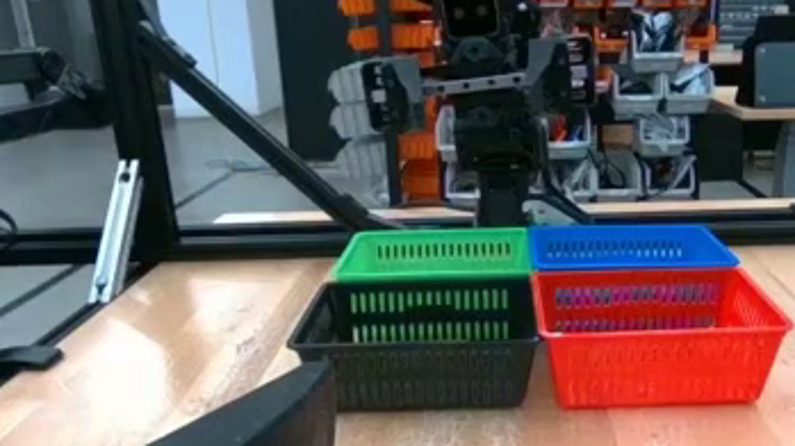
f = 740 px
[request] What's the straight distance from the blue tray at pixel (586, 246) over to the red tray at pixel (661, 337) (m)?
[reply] 0.188 metres
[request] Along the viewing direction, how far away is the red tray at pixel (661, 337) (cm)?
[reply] 42.9 centimetres
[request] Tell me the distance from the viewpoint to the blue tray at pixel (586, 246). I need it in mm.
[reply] 607 millimetres
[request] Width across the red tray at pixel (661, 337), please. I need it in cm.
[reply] 13.9 centimetres
